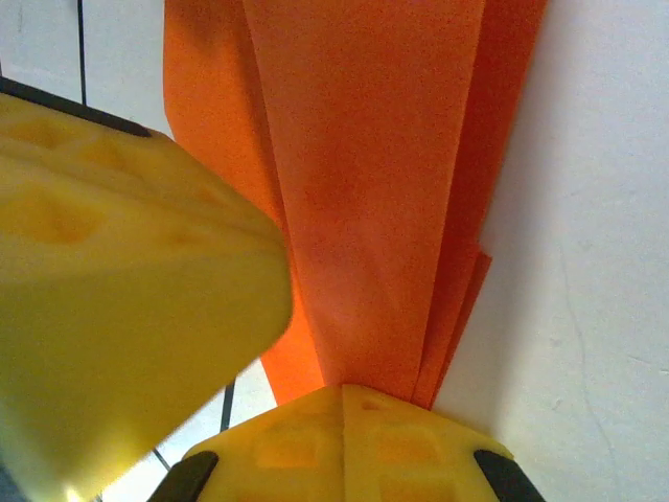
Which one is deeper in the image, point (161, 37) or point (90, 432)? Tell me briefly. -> Of point (90, 432) and point (161, 37), the camera is farther from point (161, 37).
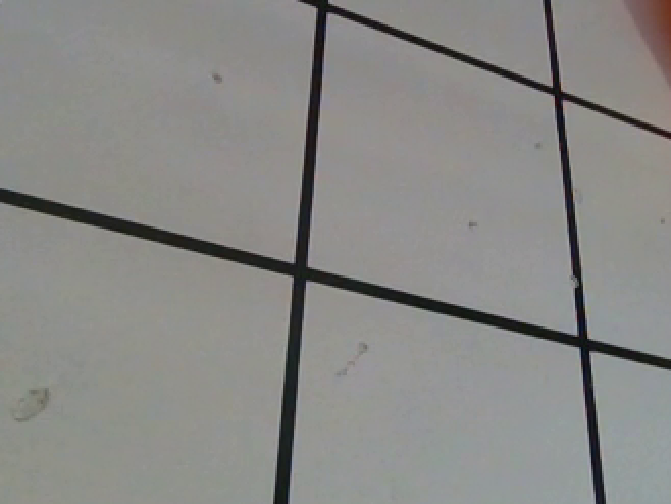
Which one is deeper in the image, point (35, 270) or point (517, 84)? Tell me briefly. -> Of point (517, 84) and point (35, 270), the camera is farther from point (517, 84).
